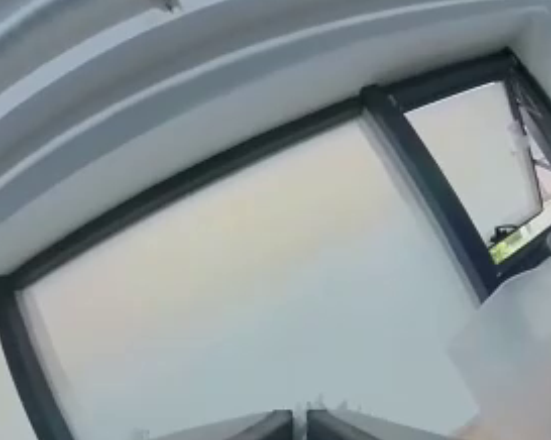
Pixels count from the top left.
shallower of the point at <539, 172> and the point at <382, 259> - the point at <382, 259>
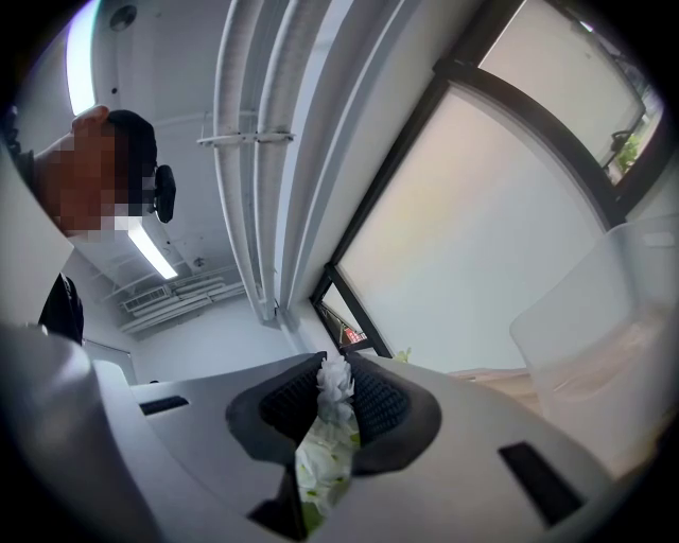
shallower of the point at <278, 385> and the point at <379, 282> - the point at <278, 385>
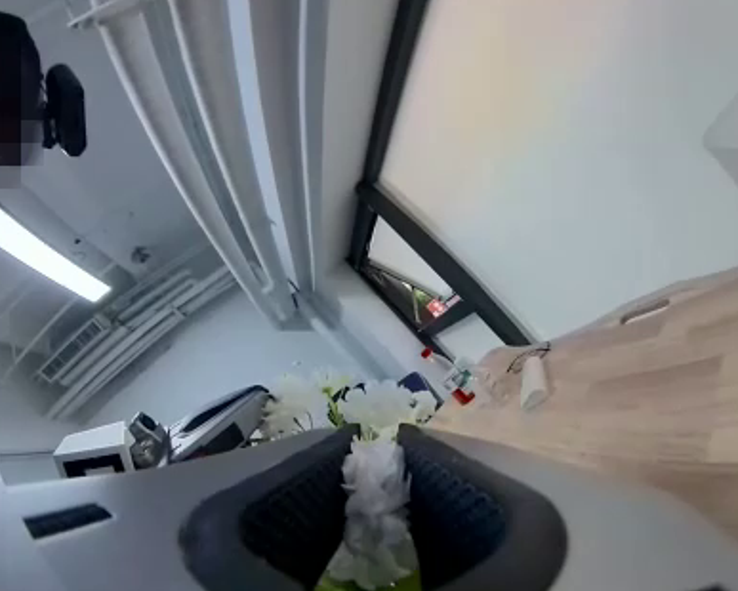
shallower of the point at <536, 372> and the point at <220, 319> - the point at <536, 372>
